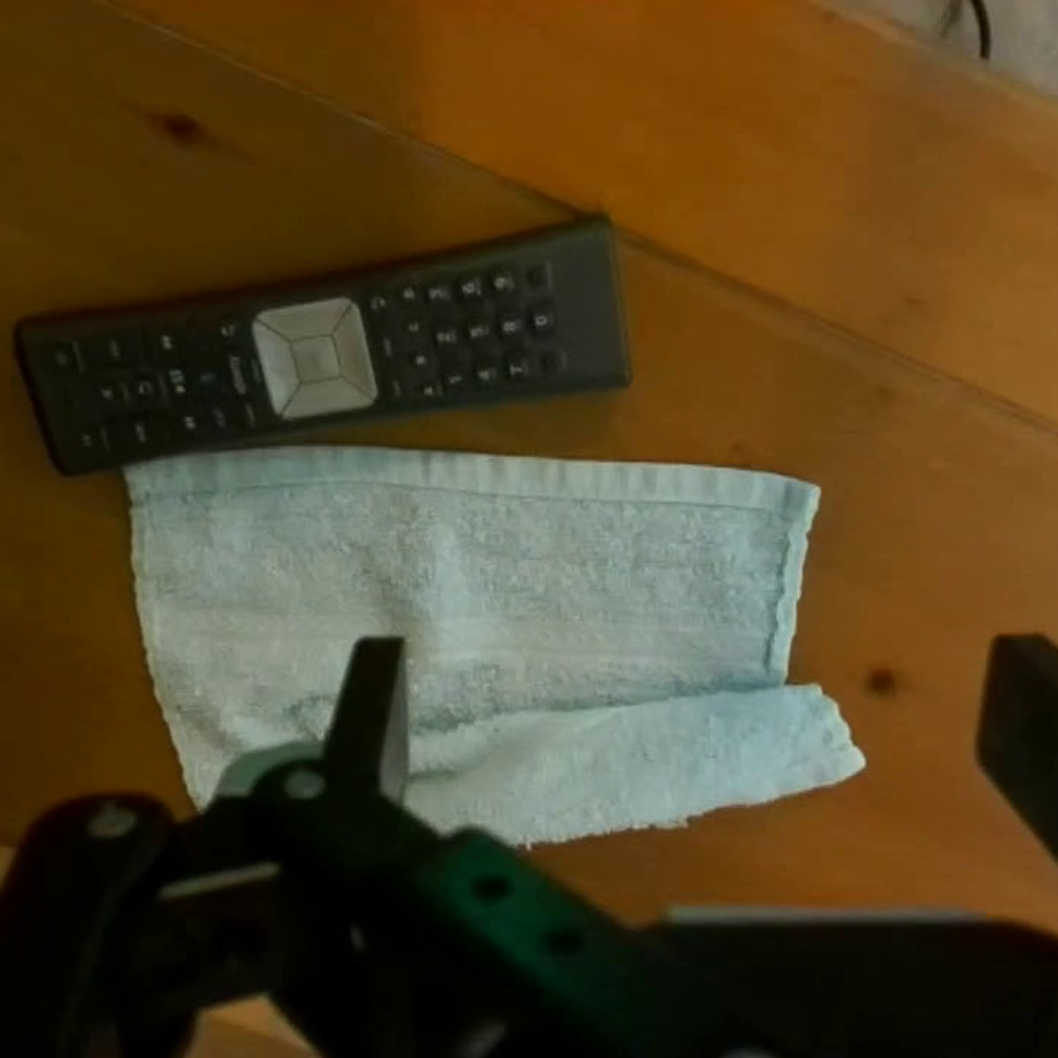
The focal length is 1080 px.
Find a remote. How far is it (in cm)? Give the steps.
Pixel: (462, 331)
Opposite edges: (27, 394), (622, 298)
Size in the image = √((622 - 27)² + (394 - 298)²) = 603 px
Physical size ≈ 18.8 cm
Depth = focal length · physical size / size in the image = 1080 · 18.8 / 603 = 33.7 cm
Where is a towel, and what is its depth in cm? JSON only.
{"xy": [507, 617], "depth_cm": 38.3}
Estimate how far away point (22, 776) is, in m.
0.418
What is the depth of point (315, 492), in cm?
37.0
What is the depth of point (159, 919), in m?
0.102
